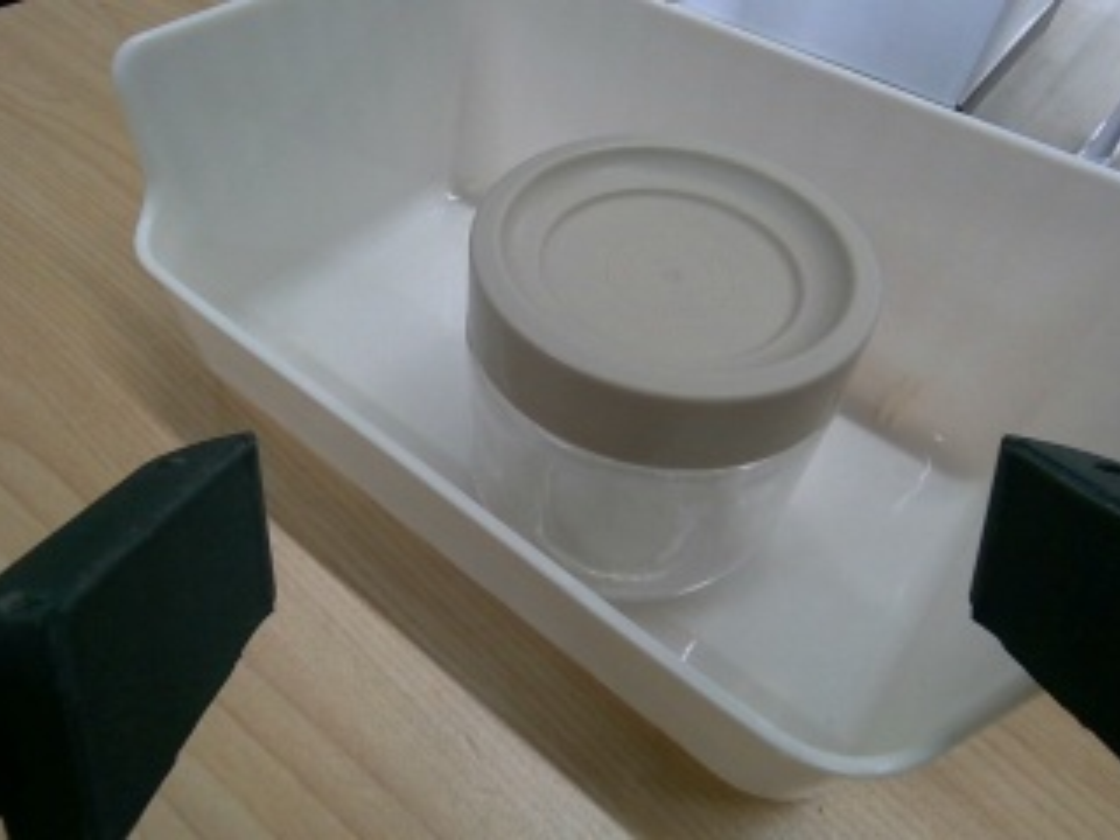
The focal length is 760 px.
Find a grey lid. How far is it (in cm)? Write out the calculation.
Location: (673, 313)
Opposite edges: (471, 277), (866, 334)
Size in pixels = √((866 − 471)² + (334 − 277)²) = 399 px
Real size ≈ 7.0 cm
Depth = focal length × real size ÷ size in pixels = 760 × 7.0 ÷ 399 = 13.3 cm
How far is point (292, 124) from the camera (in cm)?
23.0
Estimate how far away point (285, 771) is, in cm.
16.7
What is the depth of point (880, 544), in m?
0.210
